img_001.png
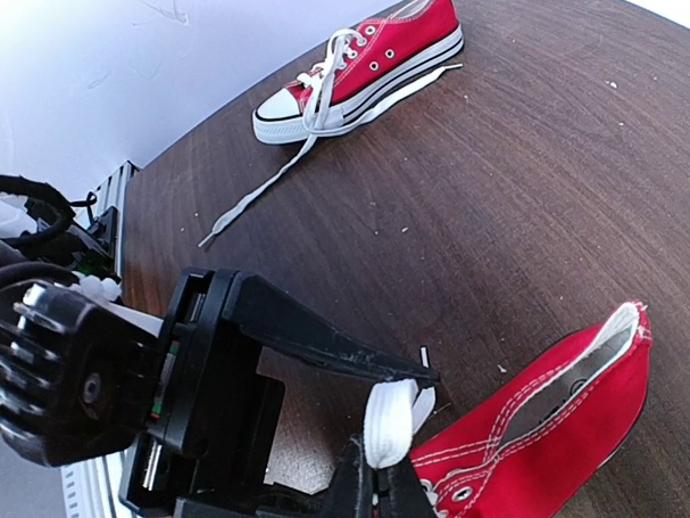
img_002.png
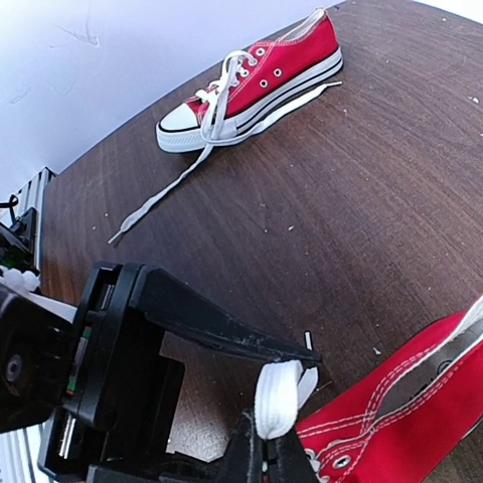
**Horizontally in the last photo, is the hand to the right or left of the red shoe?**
left

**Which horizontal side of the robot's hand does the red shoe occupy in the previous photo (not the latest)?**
right

